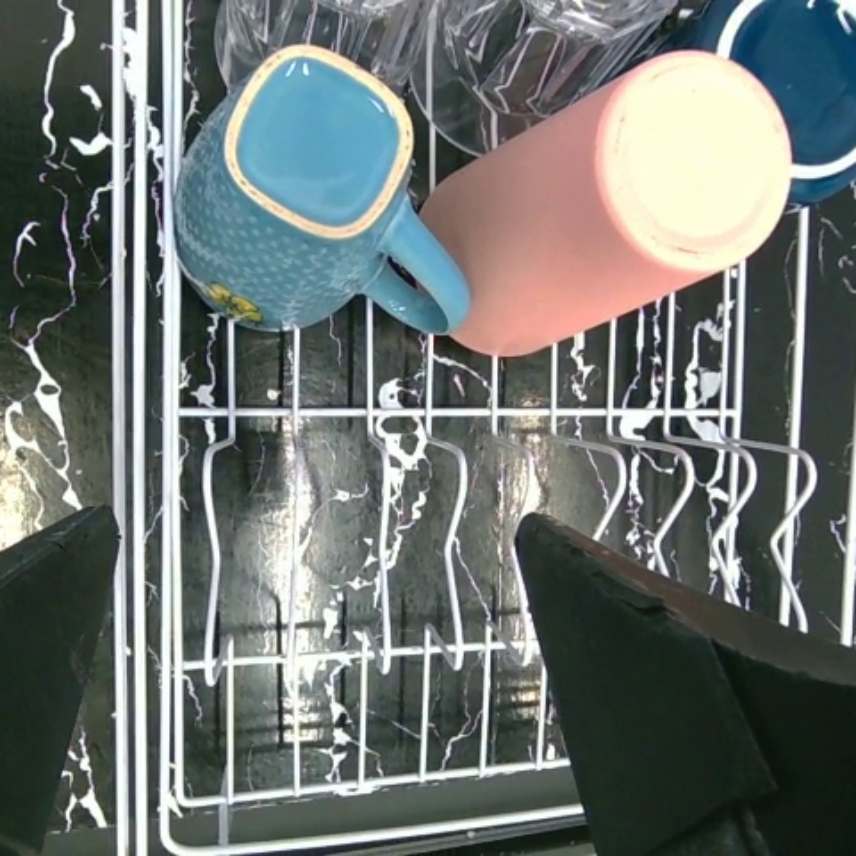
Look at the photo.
Input: To help a person at the camera spot the pink tumbler, should I tell them it's right or left of the light blue mug? Answer in JSON.
Output: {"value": "right"}
Input: From which side of the photo should a sideways-moving cover start so that the light blue mug stays visible longer than the pink tumbler, right or left? Answer in JSON.
Output: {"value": "right"}
